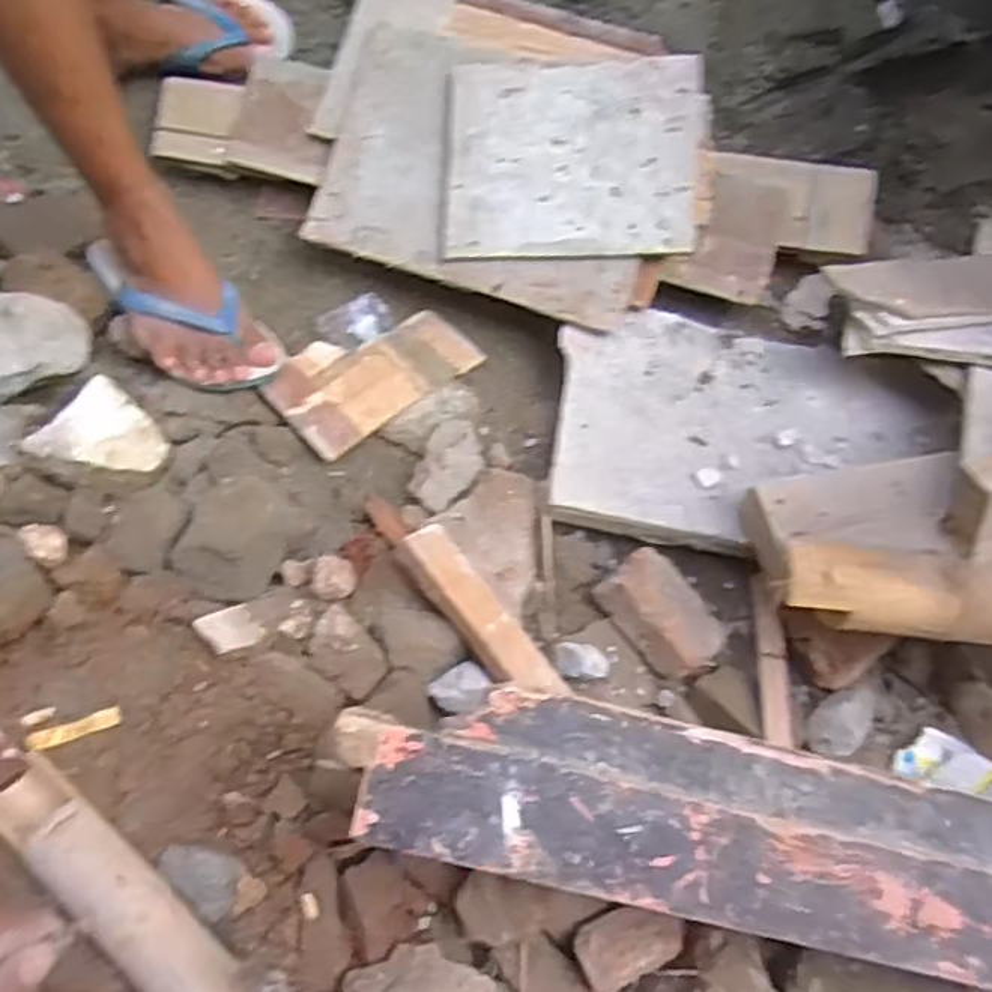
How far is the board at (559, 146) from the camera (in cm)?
85.4
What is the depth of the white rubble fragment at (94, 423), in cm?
76.6
